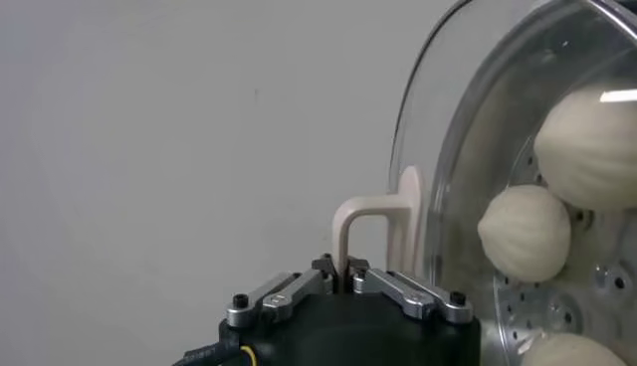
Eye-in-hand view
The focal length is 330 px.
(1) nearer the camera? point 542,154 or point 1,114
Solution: point 542,154
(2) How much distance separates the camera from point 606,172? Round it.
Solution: 17cm
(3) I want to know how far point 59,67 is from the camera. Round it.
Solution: 53cm
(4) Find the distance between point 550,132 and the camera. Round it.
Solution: 20cm
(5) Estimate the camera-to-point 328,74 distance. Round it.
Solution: 51cm
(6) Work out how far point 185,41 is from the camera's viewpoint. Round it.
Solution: 52cm
